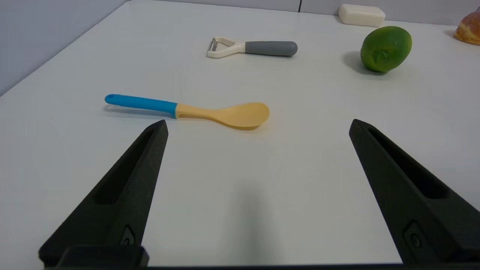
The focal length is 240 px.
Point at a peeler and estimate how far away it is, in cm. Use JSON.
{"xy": [267, 48], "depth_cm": 38.3}
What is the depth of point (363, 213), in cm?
20.1
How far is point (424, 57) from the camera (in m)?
0.436
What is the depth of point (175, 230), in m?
0.181
